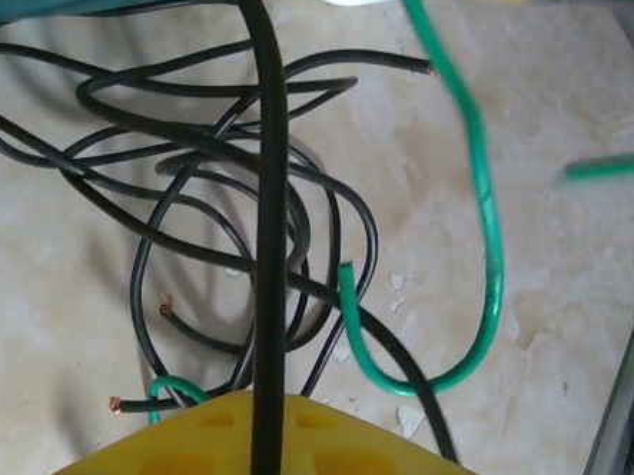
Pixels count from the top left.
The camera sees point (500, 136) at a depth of 13 in.
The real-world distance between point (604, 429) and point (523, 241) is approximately 4 in.
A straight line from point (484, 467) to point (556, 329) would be 4 in long.
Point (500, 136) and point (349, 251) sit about 6 in from each other.
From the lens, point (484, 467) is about 10 in away.
